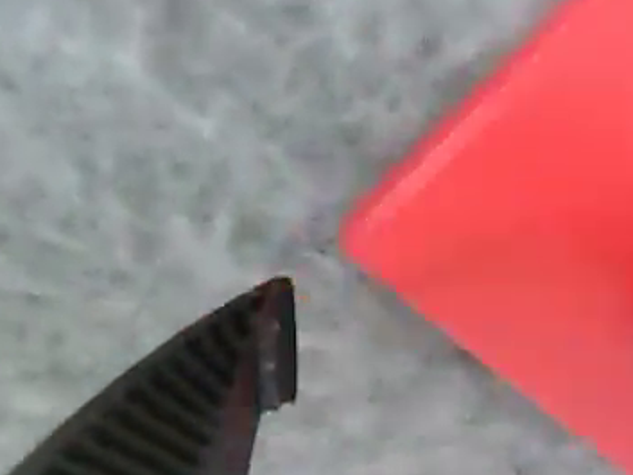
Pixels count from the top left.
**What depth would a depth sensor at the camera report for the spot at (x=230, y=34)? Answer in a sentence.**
That's 11.3 cm.

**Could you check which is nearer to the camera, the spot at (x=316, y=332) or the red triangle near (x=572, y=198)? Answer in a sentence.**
I'd say the red triangle near (x=572, y=198).

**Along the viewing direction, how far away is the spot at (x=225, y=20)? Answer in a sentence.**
The camera is 11.2 cm from the spot at (x=225, y=20).

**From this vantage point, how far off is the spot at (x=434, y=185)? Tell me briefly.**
About 11.2 cm from the camera.

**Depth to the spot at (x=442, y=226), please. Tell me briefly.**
Looks like 11.5 cm.

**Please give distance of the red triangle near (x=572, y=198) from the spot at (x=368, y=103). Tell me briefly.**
Estimated: 3.2 cm.

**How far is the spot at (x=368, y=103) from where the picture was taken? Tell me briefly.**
Estimated at 11.6 cm.

